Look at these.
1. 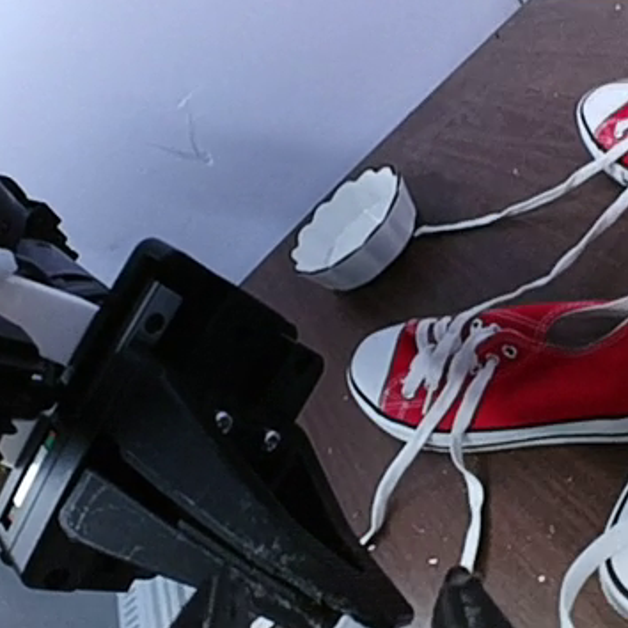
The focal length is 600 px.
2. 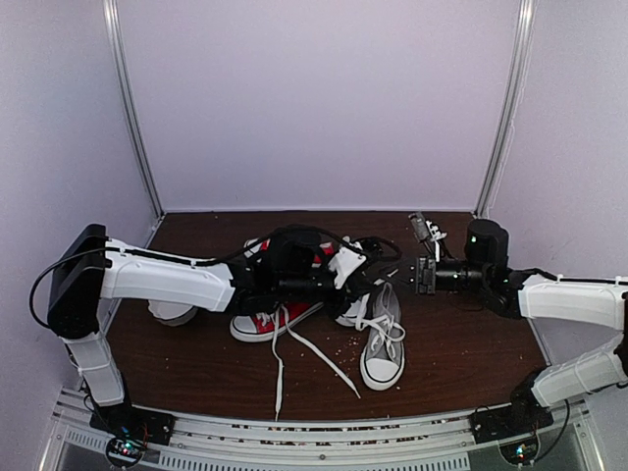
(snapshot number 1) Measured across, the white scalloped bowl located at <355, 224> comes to 0.126m.
